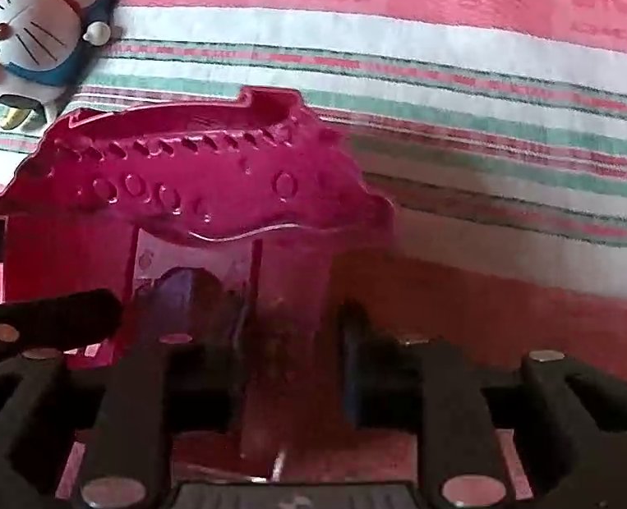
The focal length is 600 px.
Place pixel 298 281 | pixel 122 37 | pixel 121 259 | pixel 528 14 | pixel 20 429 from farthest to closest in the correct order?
1. pixel 122 37
2. pixel 528 14
3. pixel 121 259
4. pixel 298 281
5. pixel 20 429

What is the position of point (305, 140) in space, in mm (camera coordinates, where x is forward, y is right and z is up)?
(145, -2, 27)

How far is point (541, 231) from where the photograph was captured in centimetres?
18.6

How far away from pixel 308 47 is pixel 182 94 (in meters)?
0.051

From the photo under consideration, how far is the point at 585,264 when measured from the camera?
181 mm

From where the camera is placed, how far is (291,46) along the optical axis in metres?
0.216

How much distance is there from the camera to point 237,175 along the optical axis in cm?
15.5

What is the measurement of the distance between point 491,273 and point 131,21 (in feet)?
0.572

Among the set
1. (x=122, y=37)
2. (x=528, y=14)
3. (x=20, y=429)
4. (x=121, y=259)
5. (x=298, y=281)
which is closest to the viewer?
(x=20, y=429)

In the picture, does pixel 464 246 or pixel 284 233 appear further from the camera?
pixel 464 246

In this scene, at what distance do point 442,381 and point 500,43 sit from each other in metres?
0.150

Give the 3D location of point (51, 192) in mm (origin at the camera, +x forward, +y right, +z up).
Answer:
(171, -78, 17)

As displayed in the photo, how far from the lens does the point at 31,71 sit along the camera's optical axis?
220 mm

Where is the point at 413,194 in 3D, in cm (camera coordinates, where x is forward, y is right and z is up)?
(19.8, 3.3, 1.9)

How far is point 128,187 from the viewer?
6.60 inches

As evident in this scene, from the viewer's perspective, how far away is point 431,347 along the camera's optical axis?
99 mm

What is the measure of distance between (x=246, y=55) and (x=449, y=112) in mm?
79

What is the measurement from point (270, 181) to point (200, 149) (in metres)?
0.022

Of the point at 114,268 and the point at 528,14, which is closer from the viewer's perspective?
the point at 114,268

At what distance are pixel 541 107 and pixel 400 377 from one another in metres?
0.131

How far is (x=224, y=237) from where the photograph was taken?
161 millimetres

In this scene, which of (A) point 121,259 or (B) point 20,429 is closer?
(B) point 20,429

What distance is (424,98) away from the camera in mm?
201
